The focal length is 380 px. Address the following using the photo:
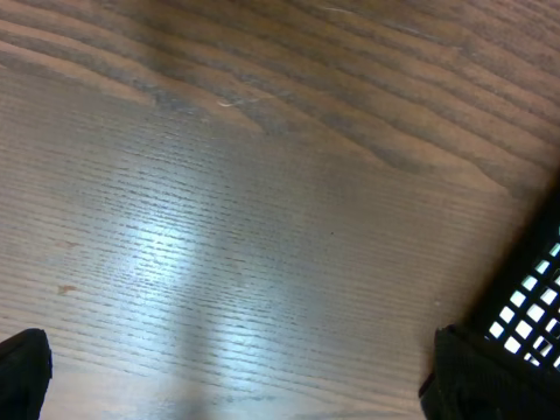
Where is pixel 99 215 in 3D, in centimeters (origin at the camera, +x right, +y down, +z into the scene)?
(-10.4, 0.3, 21.2)

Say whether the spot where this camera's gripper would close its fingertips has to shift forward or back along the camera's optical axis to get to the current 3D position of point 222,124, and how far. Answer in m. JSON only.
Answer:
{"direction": "forward", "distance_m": 0.111}

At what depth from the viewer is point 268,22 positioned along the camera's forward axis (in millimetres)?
192

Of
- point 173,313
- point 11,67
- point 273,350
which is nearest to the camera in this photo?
point 11,67

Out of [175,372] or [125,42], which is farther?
[175,372]

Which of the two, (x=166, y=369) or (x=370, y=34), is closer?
(x=370, y=34)

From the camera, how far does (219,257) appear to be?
232 millimetres

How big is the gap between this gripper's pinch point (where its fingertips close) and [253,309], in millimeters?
157

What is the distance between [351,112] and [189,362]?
193mm

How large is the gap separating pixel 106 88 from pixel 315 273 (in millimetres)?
163

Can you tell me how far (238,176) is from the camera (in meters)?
0.217

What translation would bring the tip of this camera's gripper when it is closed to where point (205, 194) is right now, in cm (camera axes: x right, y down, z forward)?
(-3.6, -4.3, 12.3)

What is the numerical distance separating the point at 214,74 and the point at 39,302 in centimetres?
17.5

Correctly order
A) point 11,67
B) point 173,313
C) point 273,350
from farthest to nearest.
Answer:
point 273,350 > point 173,313 > point 11,67

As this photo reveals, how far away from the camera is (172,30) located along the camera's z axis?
18.6 cm

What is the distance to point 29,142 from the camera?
0.193 metres

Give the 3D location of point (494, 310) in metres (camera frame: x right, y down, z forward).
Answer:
(0.143, 0.068, 0.263)

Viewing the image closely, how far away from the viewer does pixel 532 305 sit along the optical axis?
0.781 ft

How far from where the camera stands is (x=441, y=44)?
21.0 centimetres

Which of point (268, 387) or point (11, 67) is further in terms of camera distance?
point (268, 387)

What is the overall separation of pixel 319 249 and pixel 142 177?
114mm

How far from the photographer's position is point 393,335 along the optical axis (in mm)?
272

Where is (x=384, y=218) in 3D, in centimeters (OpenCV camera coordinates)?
(6.4, 0.5, 24.0)

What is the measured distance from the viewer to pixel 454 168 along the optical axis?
235 millimetres

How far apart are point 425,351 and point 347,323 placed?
67 millimetres

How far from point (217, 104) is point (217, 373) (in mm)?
182

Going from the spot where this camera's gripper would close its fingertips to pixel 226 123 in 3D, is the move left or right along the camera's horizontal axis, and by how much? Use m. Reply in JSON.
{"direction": "left", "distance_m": 0.022}
